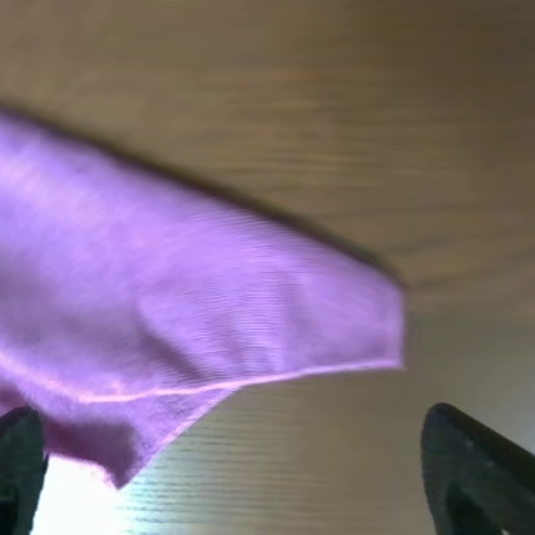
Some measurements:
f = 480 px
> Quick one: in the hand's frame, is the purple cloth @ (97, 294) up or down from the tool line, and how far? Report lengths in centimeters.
6.0 cm down
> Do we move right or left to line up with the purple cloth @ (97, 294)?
left
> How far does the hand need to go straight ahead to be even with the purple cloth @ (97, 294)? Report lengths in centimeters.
17.4 cm
